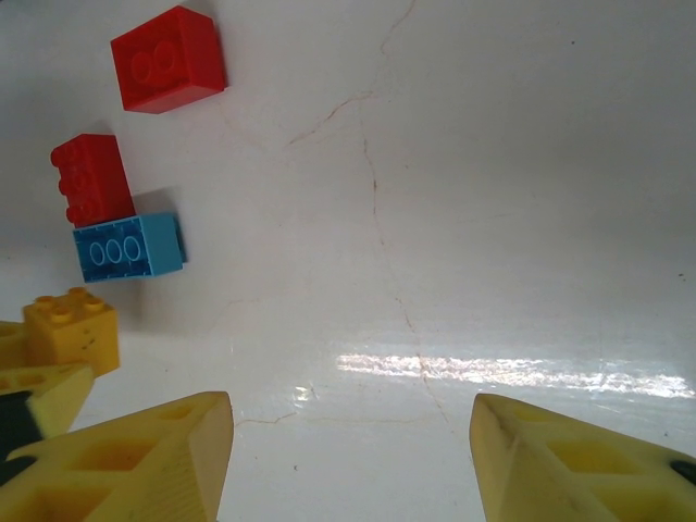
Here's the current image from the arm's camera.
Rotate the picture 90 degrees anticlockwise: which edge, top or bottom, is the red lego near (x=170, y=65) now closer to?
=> Bottom.
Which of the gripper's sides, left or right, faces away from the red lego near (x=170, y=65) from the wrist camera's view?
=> Right.
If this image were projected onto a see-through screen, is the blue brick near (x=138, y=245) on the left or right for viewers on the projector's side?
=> Left.
